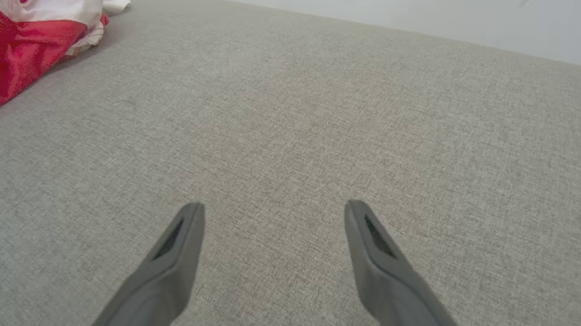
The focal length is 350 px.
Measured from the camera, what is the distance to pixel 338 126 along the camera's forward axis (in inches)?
8.59

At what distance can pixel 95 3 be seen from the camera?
0.320 meters

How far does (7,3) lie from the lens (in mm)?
285

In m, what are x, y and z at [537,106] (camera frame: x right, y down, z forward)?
(0.161, -0.037, 0.229)

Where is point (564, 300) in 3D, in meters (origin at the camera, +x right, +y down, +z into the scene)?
(0.109, 0.054, 0.130)

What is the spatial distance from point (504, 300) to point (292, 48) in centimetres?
24.6

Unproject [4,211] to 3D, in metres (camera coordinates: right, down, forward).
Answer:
(-0.165, 0.027, 0.192)

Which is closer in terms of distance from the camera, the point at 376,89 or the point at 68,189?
the point at 68,189

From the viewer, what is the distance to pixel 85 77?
0.292 metres

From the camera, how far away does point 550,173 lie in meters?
0.181

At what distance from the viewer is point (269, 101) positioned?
24.3 cm

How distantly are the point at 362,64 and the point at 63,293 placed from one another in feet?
0.807

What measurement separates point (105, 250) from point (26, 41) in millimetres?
230

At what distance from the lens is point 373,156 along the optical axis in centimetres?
19.6

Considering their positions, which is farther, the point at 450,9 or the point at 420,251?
the point at 450,9

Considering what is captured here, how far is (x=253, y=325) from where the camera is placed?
5.27 inches

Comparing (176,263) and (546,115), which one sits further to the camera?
(546,115)

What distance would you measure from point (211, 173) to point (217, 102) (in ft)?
0.227

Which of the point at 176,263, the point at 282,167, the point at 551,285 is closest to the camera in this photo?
the point at 176,263

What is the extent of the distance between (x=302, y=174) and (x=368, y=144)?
0.146 feet

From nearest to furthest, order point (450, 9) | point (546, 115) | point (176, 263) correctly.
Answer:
1. point (176, 263)
2. point (546, 115)
3. point (450, 9)

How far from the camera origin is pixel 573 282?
0.443ft

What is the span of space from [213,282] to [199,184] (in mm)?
60
